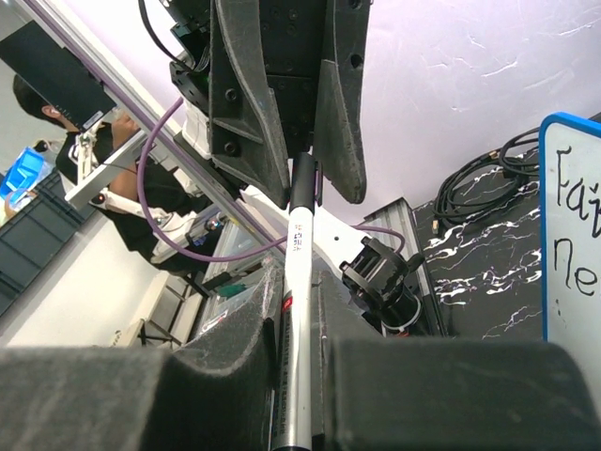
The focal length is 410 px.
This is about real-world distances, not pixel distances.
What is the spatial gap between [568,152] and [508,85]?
52.8 cm

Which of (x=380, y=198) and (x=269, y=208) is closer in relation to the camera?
(x=269, y=208)

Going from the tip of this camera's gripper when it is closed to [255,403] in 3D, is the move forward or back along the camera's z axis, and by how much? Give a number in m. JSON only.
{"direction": "back", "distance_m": 0.088}

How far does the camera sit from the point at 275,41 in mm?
218

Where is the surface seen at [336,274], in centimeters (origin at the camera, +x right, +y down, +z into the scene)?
(5.1, 6.9, 57.0)

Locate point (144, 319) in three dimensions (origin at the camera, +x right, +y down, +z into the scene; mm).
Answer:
(-907, 550, 2409)

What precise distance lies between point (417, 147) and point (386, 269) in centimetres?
34.2

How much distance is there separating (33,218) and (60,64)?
1.915 meters

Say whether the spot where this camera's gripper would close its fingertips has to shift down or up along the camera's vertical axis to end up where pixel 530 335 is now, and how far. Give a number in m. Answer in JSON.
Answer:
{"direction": "down", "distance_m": 0.113}

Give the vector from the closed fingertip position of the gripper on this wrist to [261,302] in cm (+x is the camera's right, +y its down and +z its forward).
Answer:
(-1.0, 0.1, -4.2)

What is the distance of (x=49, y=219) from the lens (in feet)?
8.211

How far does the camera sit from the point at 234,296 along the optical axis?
102.7cm

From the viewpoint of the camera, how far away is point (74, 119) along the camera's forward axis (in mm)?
883

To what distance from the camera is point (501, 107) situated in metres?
0.721

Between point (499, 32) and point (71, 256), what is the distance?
255.9cm

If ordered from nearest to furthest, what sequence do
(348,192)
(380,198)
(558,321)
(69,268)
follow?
(348,192) → (558,321) → (380,198) → (69,268)

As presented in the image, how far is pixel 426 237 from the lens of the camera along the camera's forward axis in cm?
72.2

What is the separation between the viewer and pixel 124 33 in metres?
0.705

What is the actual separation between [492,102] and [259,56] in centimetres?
64.7

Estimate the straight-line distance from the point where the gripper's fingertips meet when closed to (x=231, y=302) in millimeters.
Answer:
893

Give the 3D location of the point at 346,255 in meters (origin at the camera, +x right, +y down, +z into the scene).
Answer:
(0.063, 0.040, 0.548)

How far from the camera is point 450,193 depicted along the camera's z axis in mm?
763

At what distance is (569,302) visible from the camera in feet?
0.999

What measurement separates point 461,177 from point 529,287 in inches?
12.19

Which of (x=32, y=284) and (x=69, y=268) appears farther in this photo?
(x=69, y=268)

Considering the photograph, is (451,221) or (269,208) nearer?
(269,208)

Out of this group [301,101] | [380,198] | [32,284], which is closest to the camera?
[301,101]
